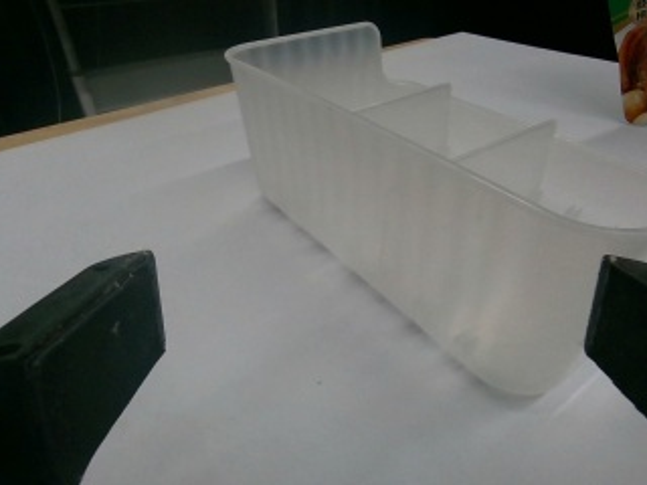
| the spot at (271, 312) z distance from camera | 220 mm |
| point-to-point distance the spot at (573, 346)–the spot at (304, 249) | 151 mm |
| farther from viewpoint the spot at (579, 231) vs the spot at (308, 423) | the spot at (308, 423) |
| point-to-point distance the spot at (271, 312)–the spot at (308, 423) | 63 mm |
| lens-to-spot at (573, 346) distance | 145 mm |
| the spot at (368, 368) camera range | 192 mm |
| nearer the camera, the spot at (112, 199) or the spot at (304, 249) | the spot at (304, 249) |
